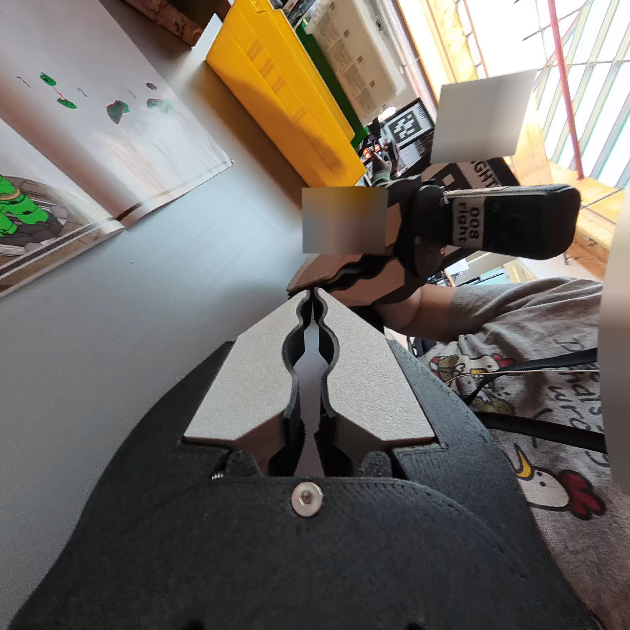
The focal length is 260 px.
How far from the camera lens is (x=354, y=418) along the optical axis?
0.225 feet

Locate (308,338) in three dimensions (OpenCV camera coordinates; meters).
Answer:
(-0.007, 0.025, 0.283)

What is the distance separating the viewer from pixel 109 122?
0.189 metres

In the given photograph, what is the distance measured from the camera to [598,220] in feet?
14.236

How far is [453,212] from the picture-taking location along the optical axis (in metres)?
0.219

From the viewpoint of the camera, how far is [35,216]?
126 millimetres

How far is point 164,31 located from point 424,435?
0.492 m

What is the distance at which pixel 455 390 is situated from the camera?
31.5 centimetres

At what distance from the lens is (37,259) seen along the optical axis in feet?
0.397

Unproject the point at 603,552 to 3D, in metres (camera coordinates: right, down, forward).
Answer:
(0.213, 0.175, 0.195)

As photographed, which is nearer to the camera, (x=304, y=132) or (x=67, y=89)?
(x=67, y=89)

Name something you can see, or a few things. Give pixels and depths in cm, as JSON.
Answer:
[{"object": "yellow bin", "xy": [283, 102], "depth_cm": 40.5}]

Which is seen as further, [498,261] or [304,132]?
[498,261]

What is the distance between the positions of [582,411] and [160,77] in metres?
0.530

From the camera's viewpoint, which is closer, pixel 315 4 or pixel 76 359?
pixel 76 359

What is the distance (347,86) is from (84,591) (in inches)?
34.88

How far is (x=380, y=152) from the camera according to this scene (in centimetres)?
122.9

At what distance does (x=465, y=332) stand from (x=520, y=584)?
422 millimetres
